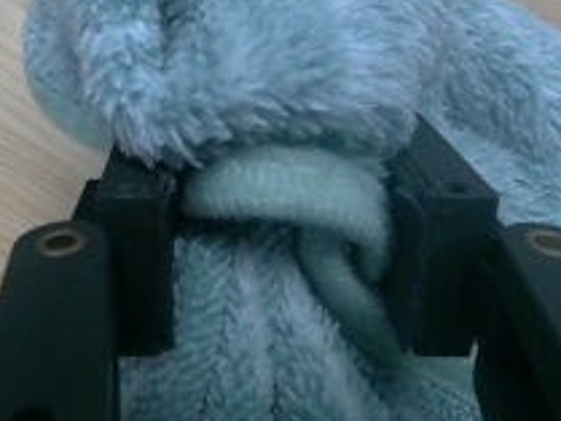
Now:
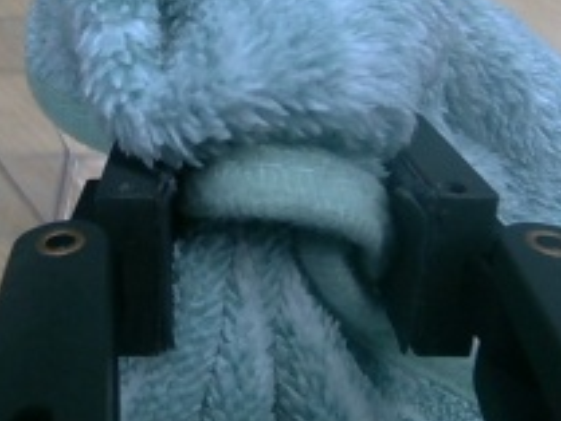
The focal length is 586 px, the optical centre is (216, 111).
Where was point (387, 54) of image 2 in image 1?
moved
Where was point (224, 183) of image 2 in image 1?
moved
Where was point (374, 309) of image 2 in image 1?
moved
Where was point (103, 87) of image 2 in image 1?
moved
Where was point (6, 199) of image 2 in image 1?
out of view
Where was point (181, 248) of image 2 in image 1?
moved
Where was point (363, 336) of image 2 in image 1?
moved
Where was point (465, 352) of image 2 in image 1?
on the gripper
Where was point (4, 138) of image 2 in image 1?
out of view
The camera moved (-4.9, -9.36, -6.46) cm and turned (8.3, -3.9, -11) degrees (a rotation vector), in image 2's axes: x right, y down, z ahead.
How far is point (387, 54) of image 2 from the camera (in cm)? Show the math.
Same point in image 1: it moved, so can't triangulate
Estimated depth ≈ 8.3 cm
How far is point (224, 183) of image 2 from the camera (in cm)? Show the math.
Same point in image 1: it moved, so can't triangulate
Estimated depth ≈ 8.2 cm
